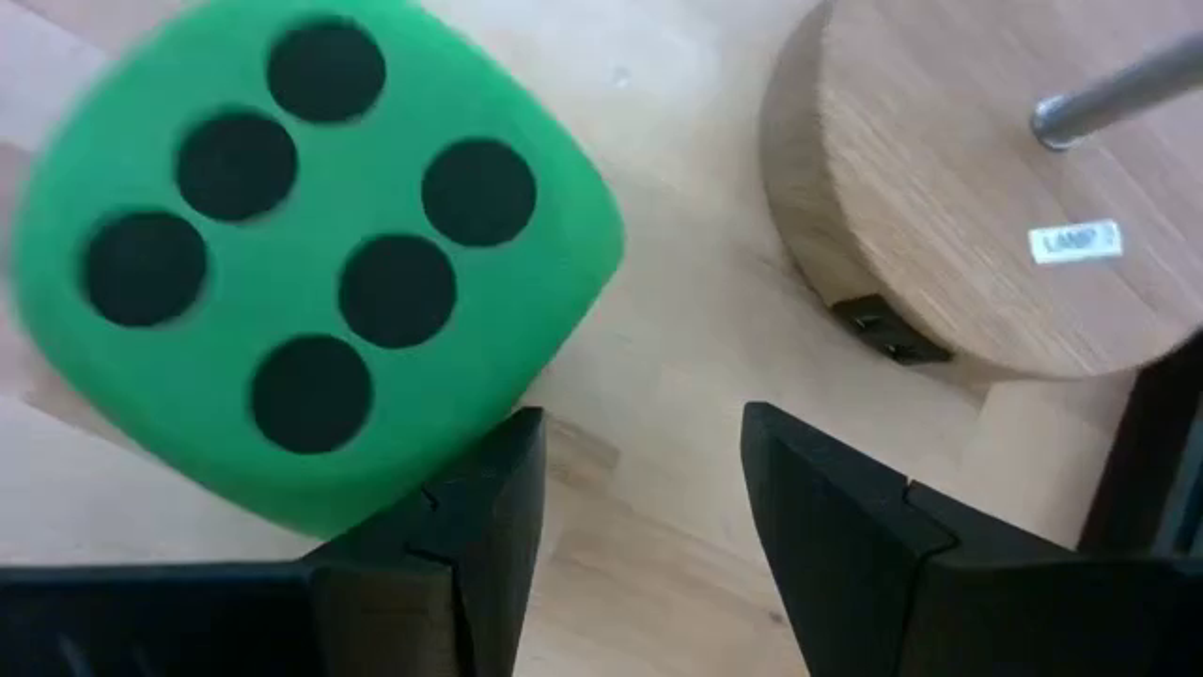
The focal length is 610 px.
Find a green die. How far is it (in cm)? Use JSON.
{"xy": [320, 251], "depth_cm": 8.9}
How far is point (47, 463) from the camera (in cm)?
15.3
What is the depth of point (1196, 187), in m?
0.171
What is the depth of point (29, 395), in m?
0.154
